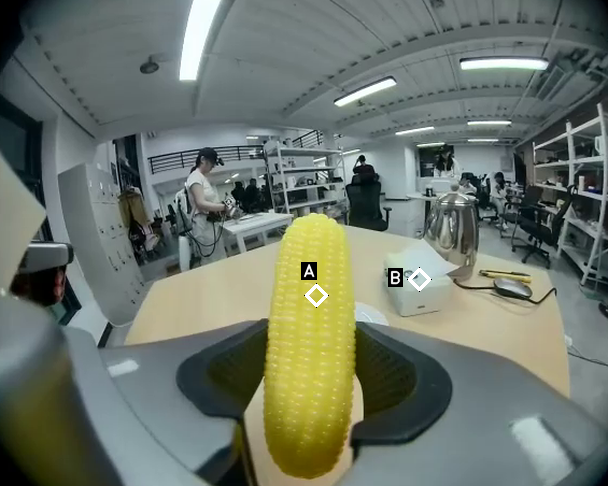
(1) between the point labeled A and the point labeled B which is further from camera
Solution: The point labeled B.
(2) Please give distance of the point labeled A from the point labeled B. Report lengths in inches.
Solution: 9.7 in.
